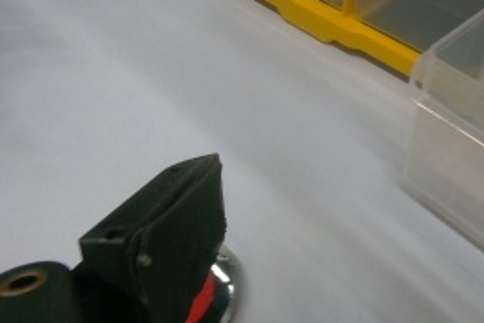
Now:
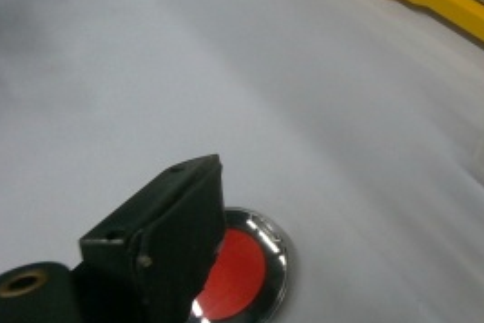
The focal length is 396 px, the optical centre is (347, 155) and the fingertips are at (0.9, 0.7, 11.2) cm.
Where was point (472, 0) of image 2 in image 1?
[398, 43]
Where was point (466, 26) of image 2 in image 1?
[395, 66]
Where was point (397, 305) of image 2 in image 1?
[342, 313]
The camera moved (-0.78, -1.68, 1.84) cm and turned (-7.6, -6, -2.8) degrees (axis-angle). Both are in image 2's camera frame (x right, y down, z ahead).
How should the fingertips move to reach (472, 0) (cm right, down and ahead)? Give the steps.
In image 1: (398, 43)
Lens distortion: small
Without the rotation = (398, 43) rotated by (7.6, 6, 2.8) degrees = (452, -15)
Parallax in x = 452 − 472 = -20 px
Pixels from centre = 452 − 347 = 105 px
Depth = (focal length × move right − pixels from centre × move ahead) ÷ parallax = (396 × (-0.78) − 105 × 1.84) ÷ (-20) = (-308.88 − 193.2) ÷ (-20) = -502.08 ÷ (-20) = 25.1 cm
Right of the camera = (x − centre x) × depth ÷ focal length = (472 − 347) × 25.1 ÷ 396 = 7.9 cm
Down from the camera = (y − centre y) × depth ÷ focal length = (0 − 155) × 25.1 ÷ 396 = -9.8 cm
From the fingertips = (right, down, depth) − fingertips = (7.9, -9.8, 25.1) − (0.9, 0.7, 11.2) = (7.0, -10.5, 13.9) cm
Is that point where the fingertips would close? no
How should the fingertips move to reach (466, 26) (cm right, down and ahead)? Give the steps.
In image 1: (395, 66)
Lens distortion: small
Without the rotation = (395, 66) rotated by (7.6, 6, 2.8) degrees = (447, 10)
Parallax in x = 447 − 466 = -19 px
Pixels from centre = 447 − 347 = 100 px
Depth = (focal length × move right − pixels from centre × move ahead) ÷ parallax = (396 × (-0.78) − 100 × 1.84) ÷ (-19) = (-308.88 − 184) ÷ (-19) = -492.88 ÷ (-19) = 25.9 cm
Right of the camera = (x − centre x) × depth ÷ focal length = (466 − 347) × 25.9 ÷ 396 = 7.8 cm
Down from the camera = (y − centre y) × depth ÷ focal length = (26 − 155) × 25.9 ÷ 396 = -8.4 cm
From the fingertips = (right, down, depth) − fingertips = (7.8, -8.4, 25.9) − (0.9, 0.7, 11.2) = (6.9, -9.1, 14.7) cm
Is that point where the fingertips would close? no
